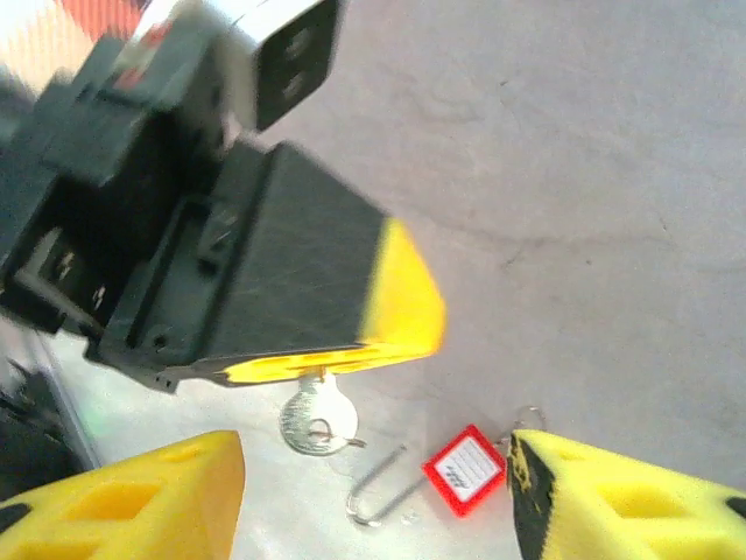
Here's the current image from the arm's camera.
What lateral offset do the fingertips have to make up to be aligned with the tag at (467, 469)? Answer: 2.4 inches right.
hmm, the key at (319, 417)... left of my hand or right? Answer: left
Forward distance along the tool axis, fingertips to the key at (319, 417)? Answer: Roughly 1.0 inches ahead of the tips.
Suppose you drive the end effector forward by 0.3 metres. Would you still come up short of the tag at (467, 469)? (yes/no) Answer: No
